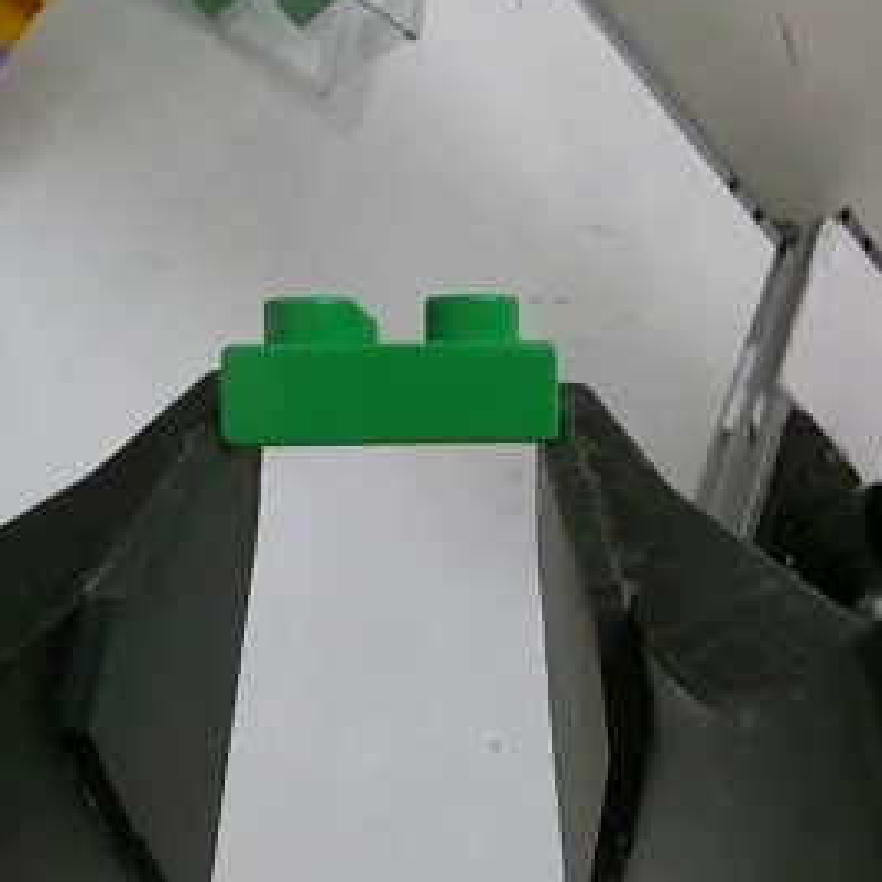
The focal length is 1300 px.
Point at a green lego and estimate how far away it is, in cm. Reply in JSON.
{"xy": [391, 378], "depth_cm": 12.2}
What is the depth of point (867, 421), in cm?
86.6
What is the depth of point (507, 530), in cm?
59.8
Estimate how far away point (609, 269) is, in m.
0.74
